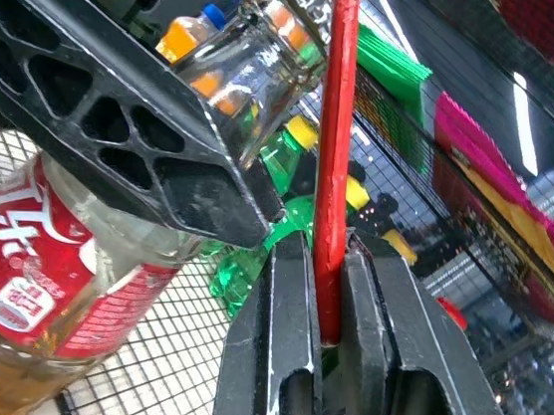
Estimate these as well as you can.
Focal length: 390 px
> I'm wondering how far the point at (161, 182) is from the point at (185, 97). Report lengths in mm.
17 millimeters.
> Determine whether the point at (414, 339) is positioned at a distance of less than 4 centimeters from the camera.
Nope.
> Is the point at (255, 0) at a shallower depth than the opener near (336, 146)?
Nope.
